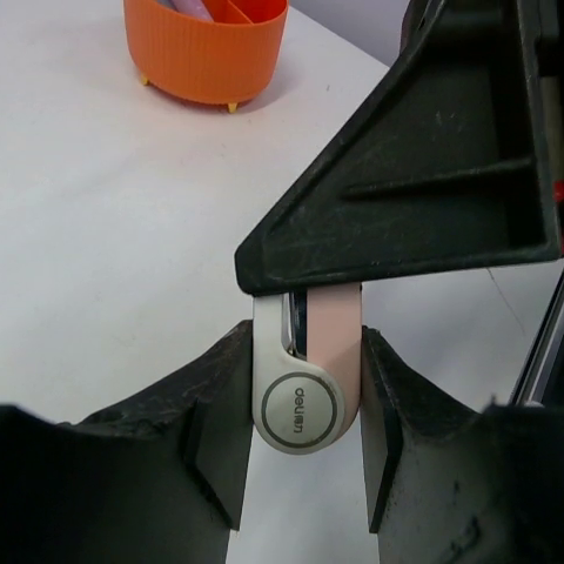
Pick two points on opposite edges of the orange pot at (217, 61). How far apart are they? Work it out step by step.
Real span: about 13.7 cm
Edges: (131, 55), (277, 55)
Span in the image = 277 - 131 = 146 px
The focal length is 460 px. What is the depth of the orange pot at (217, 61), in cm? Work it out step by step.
Depth = focal length * real span / span in the image = 460 * 13.7 / 146 = 43.2 cm
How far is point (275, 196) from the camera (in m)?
0.414
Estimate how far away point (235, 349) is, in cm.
11.8
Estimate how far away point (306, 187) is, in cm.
12.2
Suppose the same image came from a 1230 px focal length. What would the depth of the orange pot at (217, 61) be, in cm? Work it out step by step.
Depth = focal length * real span / span in the image = 1230 * 13.7 / 146 = 115.4 cm
